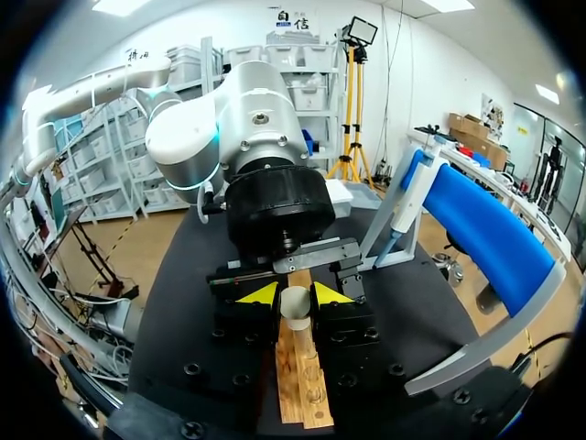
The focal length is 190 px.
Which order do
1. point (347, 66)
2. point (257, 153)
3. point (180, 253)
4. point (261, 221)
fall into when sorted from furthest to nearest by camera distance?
point (347, 66)
point (180, 253)
point (257, 153)
point (261, 221)

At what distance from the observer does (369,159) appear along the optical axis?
7.931 ft

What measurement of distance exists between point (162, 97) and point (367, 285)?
0.631 meters

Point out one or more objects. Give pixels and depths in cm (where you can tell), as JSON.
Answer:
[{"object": "stopper", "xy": [295, 308]}, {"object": "pipette", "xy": [408, 197], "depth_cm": 22.4}, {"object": "rack", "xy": [300, 385]}]

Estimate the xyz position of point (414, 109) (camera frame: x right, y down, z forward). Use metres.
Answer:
(1.652, -1.477, 2.056)

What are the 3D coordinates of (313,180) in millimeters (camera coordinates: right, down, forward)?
(9, -19, 107)

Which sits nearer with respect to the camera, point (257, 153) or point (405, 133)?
point (257, 153)

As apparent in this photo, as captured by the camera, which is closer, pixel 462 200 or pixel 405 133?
pixel 462 200

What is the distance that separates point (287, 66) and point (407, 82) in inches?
68.10

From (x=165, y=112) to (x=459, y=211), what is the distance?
39.1 centimetres

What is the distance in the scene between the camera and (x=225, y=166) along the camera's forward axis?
0.178 metres

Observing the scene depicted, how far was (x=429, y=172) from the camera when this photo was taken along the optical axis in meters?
0.198

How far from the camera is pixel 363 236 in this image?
0.487 m

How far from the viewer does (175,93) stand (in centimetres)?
33.1

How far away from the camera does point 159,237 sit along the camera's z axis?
1.628 metres

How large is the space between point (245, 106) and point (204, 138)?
0.071 metres

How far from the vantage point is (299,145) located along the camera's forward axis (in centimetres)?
17.7

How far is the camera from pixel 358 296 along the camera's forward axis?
0.506 ft
